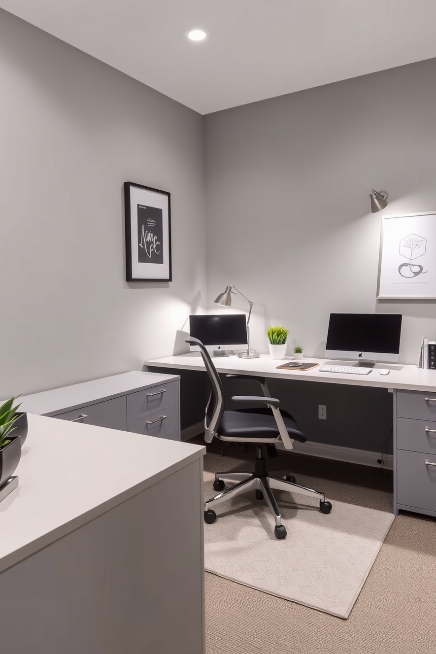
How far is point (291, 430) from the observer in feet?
8.20

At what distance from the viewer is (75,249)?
285cm

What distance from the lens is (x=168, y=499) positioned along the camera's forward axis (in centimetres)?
111

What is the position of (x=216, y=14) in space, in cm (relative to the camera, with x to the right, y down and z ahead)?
(-1, -166, 244)

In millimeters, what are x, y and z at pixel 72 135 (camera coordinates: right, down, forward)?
(-880, -1158, 2808)

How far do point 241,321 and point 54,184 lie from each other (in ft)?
5.56

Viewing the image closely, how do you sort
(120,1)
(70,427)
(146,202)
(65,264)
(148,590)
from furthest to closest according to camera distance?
(146,202) > (65,264) > (120,1) > (70,427) > (148,590)

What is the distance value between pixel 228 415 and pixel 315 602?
112 cm

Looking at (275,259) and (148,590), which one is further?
(275,259)

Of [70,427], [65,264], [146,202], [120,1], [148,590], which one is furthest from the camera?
[146,202]

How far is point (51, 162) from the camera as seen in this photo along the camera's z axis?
2.68 m

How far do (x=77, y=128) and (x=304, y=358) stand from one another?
2.21m

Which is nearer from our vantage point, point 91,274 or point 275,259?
point 91,274

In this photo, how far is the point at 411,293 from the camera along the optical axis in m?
3.10

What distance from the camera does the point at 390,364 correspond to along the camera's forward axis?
3157 millimetres

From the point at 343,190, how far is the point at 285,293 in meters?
0.87

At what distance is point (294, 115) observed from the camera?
353cm

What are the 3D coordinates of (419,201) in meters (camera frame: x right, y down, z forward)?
(1.35, -0.83, 3.06)

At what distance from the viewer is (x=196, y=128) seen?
391 centimetres

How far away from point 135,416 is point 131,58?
2.23 meters

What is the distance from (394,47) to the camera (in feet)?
9.18

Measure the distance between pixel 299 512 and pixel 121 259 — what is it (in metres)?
1.98
